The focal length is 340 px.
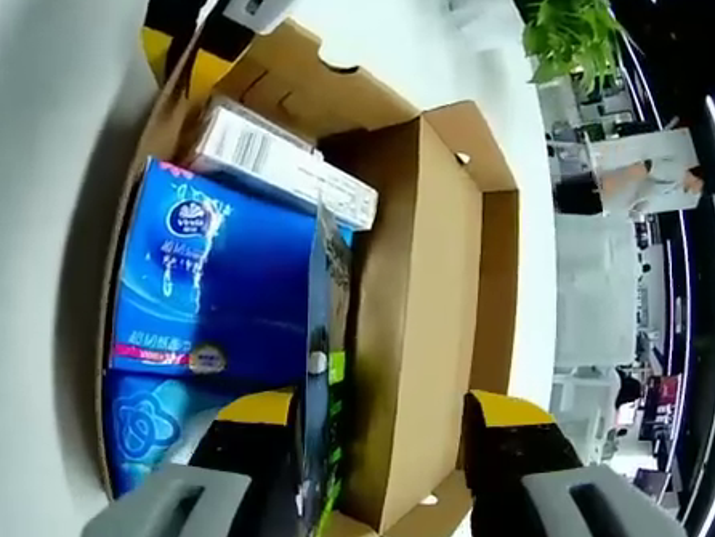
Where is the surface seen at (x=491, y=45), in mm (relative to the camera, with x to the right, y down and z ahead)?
(261, -432, 523)

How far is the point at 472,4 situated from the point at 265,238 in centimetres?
59.8

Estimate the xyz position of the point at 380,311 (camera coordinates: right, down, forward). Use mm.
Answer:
(14, 27, 207)

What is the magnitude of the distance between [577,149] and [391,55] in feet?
12.506

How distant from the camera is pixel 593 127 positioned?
4099 mm

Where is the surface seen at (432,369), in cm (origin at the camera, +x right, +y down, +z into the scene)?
(5.2, 7.2, 22.9)

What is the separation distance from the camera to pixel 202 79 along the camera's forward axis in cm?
14.5

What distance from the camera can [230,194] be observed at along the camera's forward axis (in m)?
0.160

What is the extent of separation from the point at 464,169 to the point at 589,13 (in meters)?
0.425

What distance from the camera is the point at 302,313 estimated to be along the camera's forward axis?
18.4 centimetres

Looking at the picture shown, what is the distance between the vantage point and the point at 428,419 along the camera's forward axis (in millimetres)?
227

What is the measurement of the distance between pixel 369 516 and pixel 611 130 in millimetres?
5907

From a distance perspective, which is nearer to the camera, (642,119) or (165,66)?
(165,66)

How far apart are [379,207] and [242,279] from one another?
0.108 metres

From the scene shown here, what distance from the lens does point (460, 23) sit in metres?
0.496

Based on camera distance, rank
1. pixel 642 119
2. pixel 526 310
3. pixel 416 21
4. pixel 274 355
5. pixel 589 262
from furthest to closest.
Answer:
pixel 642 119, pixel 589 262, pixel 526 310, pixel 416 21, pixel 274 355

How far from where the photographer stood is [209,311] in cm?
14.6

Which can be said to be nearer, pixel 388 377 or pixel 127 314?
pixel 127 314

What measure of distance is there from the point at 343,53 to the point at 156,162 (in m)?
0.252

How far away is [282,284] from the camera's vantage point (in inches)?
6.96

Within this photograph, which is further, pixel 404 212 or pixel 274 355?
pixel 404 212

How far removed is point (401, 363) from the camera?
19.2 cm

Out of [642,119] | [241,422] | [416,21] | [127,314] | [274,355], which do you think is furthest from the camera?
[642,119]
